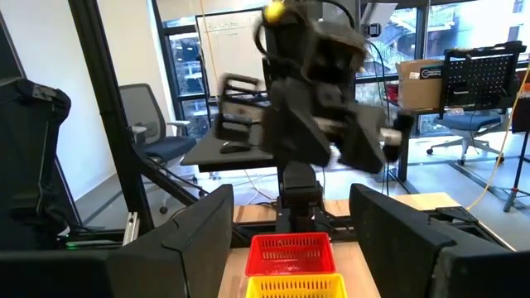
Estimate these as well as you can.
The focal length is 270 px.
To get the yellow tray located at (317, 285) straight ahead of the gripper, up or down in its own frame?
down
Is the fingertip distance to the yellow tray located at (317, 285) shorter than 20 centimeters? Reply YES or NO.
NO
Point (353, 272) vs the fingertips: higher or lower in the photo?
lower
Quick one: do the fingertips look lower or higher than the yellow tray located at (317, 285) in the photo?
higher
